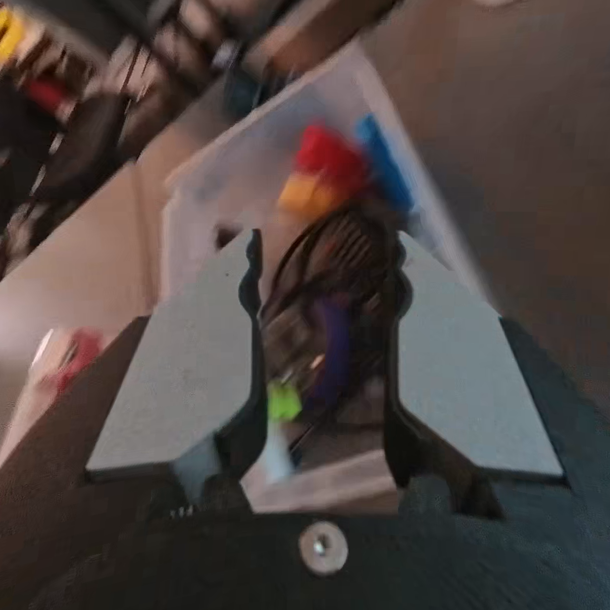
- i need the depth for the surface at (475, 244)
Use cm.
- Around 29.3 cm
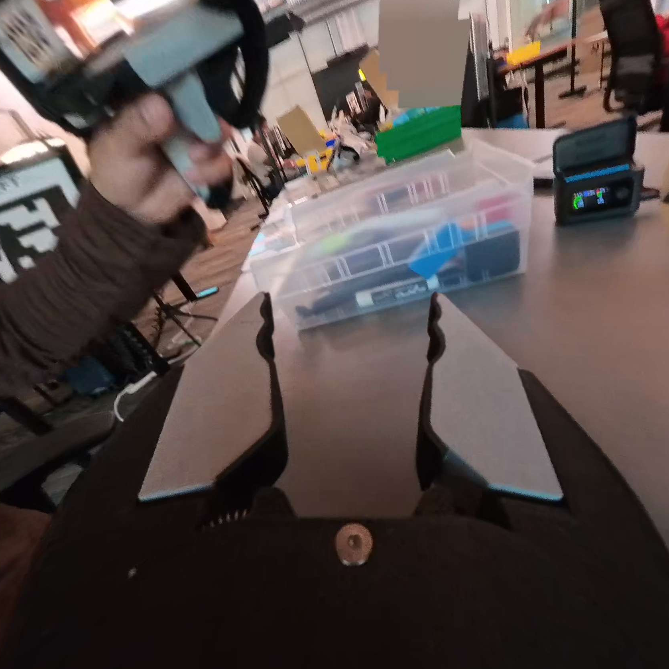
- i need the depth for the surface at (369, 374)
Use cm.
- Around 28.9 cm
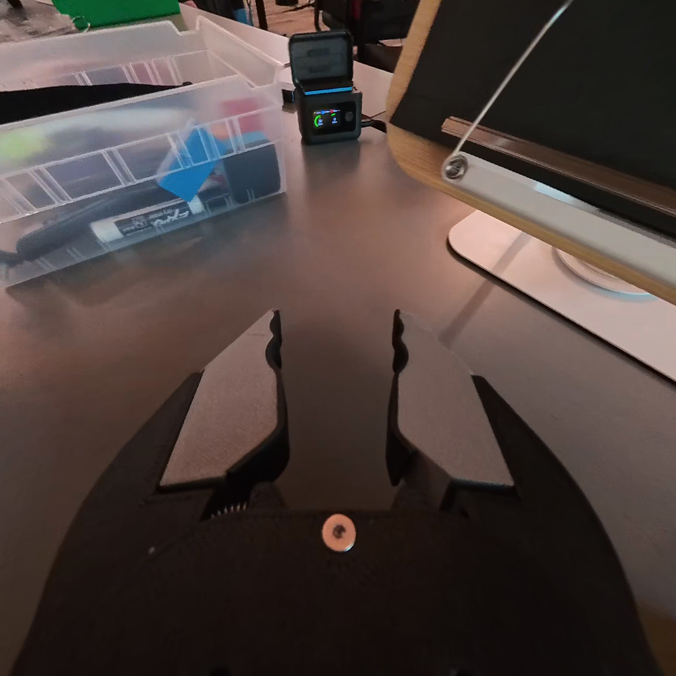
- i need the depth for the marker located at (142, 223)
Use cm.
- Around 25.8 cm
